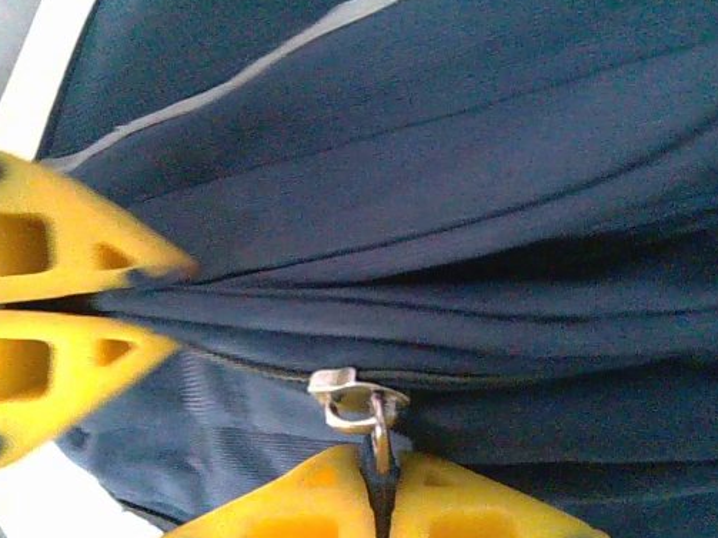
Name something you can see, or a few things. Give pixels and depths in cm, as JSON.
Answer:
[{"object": "slider", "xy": [344, 393], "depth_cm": 8.0}]

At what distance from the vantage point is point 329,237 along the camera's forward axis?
92mm

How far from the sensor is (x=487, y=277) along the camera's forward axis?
0.265 ft

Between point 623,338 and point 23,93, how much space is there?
1.934 feet

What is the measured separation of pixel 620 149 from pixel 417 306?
0.034 metres

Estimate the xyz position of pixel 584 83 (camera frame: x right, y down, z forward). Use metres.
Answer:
(0.032, -0.027, 0.080)

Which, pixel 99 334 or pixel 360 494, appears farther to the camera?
pixel 99 334

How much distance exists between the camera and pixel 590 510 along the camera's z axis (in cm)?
8.1

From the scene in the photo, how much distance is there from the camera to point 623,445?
2.98 inches

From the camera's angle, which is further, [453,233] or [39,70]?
[39,70]

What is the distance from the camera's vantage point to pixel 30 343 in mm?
98

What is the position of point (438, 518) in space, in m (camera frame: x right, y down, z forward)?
(0.010, 0.031, 0.070)

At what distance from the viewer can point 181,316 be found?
100 mm

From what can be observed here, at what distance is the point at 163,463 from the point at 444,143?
0.317 feet

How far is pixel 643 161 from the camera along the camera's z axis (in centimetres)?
7.2

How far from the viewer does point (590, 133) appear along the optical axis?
76 mm

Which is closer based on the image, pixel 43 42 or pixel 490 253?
pixel 490 253

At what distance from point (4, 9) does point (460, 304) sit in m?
0.688
